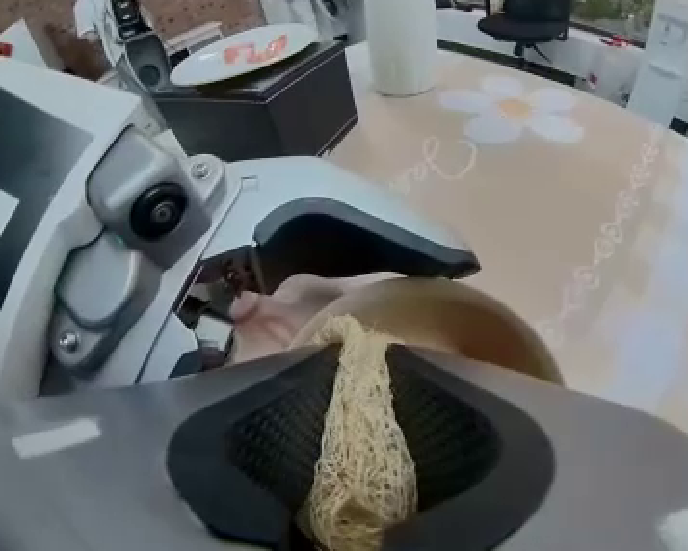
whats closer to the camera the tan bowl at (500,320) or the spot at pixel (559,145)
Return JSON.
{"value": "tan bowl at (500,320)"}
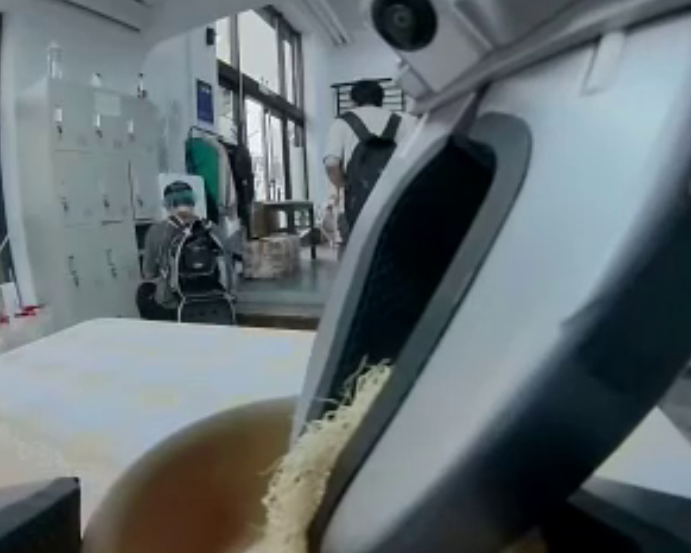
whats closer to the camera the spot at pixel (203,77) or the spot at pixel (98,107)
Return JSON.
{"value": "spot at pixel (98,107)"}
